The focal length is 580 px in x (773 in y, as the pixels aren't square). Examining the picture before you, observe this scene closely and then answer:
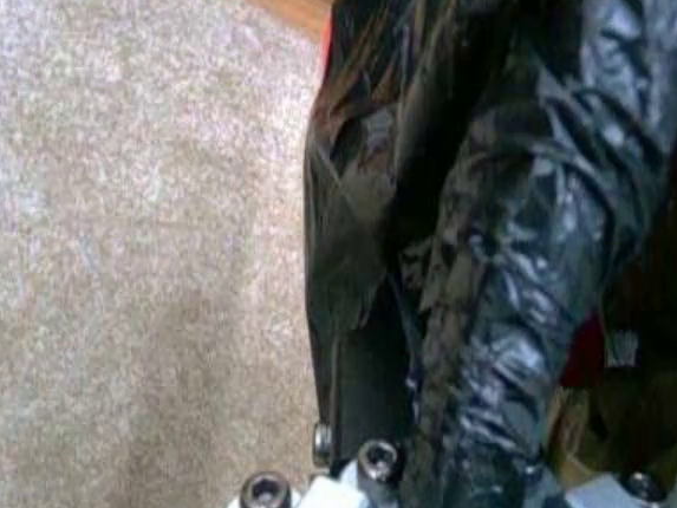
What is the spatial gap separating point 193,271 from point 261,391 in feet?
0.314

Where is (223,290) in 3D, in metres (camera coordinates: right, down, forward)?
(-0.096, 0.023, 0.490)

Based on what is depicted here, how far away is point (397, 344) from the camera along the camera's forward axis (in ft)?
0.391

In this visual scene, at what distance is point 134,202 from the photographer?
488 millimetres

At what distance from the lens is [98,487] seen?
0.371 meters

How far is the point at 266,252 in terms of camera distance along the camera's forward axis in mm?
532

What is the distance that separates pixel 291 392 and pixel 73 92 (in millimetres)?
268

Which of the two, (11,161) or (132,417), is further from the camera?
(11,161)

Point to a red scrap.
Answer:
(584, 349)

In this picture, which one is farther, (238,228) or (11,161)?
(238,228)

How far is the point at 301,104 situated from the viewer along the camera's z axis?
64.6 cm

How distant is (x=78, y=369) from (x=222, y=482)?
116 mm

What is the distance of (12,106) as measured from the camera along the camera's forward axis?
0.474 meters

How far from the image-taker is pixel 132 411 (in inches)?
15.97

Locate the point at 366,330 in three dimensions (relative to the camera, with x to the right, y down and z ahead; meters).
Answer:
(0.006, 0.012, 0.122)

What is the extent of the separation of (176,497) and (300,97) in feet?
1.215

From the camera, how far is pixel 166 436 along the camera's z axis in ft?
1.339
